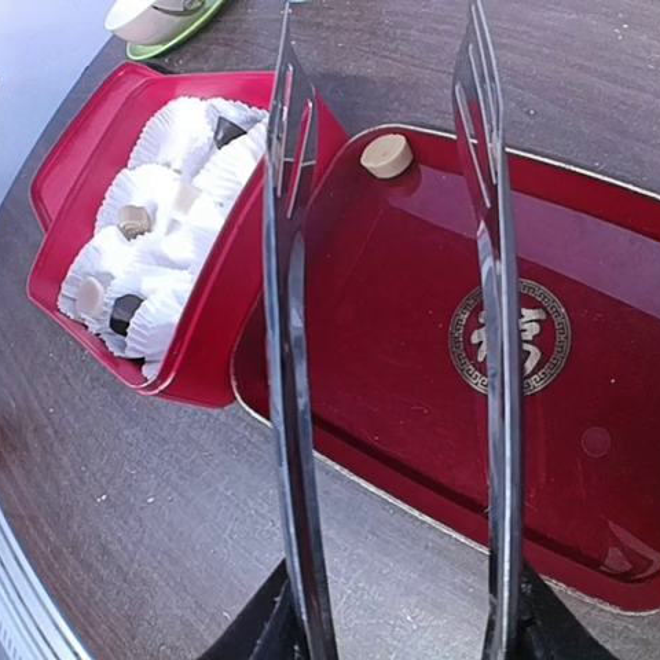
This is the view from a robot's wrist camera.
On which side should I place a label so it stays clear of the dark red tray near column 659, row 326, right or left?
left
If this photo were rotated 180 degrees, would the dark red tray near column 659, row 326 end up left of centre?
yes
